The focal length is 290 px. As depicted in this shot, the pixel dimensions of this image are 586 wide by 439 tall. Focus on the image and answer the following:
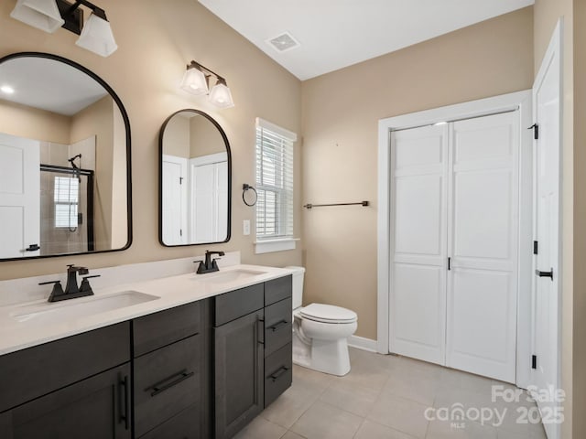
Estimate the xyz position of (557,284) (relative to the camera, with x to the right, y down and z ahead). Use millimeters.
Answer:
(1283, 318, 1413)

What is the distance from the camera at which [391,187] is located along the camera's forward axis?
2.63 metres

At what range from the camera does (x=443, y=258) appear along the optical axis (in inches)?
95.0

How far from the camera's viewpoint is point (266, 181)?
105 inches

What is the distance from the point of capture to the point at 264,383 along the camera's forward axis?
1744 mm

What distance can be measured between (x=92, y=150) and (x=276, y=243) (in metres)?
1.60

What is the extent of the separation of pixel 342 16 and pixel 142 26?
1386 millimetres

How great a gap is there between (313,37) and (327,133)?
85cm

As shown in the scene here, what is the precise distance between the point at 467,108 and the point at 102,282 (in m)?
2.71

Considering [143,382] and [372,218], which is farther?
[372,218]

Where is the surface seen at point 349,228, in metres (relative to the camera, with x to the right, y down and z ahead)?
(0.54, 0.08, 2.81)

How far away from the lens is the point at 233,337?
154 cm

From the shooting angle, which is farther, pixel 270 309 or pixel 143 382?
pixel 270 309

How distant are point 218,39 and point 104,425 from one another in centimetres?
237

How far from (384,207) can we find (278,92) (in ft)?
4.81

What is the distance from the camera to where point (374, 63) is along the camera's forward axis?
2.69 m

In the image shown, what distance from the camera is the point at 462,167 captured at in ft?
7.64

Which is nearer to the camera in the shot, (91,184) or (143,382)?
(143,382)

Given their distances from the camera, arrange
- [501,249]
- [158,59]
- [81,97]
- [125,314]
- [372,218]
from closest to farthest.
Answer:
[125,314]
[81,97]
[158,59]
[501,249]
[372,218]

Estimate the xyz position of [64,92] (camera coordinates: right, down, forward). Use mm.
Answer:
(-1089, -604, 1387)

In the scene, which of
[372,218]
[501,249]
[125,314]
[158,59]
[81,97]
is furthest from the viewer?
[372,218]

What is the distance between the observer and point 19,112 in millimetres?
1254

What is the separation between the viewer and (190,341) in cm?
132
